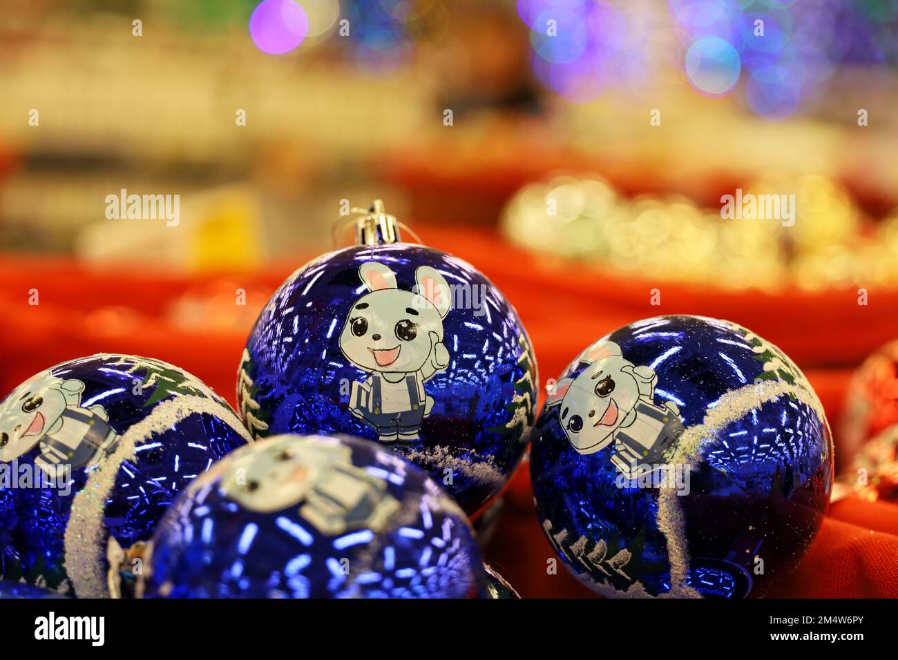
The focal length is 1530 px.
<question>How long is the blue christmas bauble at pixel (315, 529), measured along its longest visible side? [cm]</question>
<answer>7.1 cm</answer>
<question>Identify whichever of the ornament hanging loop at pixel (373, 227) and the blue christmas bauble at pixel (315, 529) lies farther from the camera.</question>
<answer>the ornament hanging loop</answer>
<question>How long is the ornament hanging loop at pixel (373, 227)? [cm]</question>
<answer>2.6 cm</answer>
